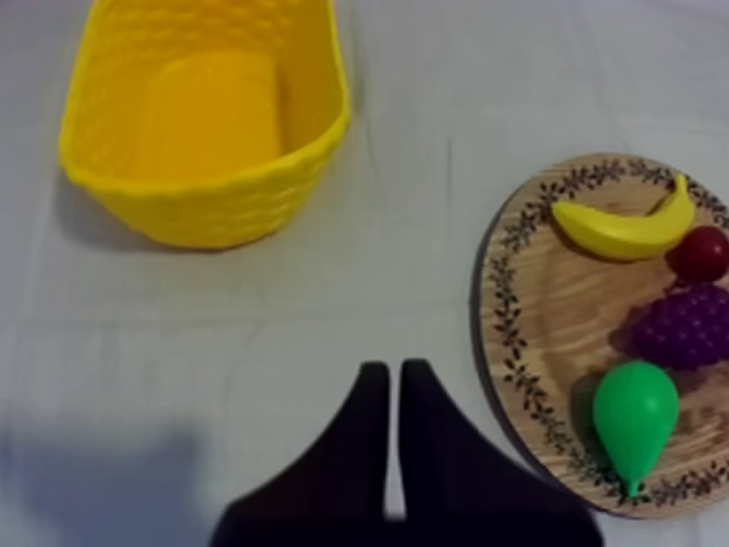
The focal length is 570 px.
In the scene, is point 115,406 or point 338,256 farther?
point 338,256

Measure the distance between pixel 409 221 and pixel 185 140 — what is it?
20.1cm

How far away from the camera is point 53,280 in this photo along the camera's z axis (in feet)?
1.316

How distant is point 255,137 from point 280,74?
69 mm

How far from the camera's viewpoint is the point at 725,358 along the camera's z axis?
39.3 centimetres

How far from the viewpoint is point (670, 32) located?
0.585 metres

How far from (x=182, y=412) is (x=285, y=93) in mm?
278

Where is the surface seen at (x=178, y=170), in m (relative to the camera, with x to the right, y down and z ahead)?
(-0.153, -0.084, 0.441)

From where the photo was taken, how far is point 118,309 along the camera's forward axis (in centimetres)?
39.9

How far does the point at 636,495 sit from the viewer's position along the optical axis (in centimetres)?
37.0

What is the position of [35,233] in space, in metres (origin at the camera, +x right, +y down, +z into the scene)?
(-0.276, -0.034, 0.413)

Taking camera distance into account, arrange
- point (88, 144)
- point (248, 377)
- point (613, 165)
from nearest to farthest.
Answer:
1. point (88, 144)
2. point (248, 377)
3. point (613, 165)

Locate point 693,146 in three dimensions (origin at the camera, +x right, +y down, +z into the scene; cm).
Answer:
(35.0, -13.7, 51.6)

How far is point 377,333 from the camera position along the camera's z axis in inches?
16.23

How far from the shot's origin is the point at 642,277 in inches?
17.65

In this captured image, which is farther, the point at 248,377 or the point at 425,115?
the point at 425,115

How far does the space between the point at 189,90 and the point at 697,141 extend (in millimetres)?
518

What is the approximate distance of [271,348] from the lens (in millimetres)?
401

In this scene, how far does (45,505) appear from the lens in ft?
1.104

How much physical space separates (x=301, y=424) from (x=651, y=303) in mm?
286

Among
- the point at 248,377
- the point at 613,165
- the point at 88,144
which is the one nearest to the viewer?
the point at 88,144

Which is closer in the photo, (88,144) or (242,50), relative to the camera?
(88,144)

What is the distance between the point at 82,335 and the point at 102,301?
0.100 feet
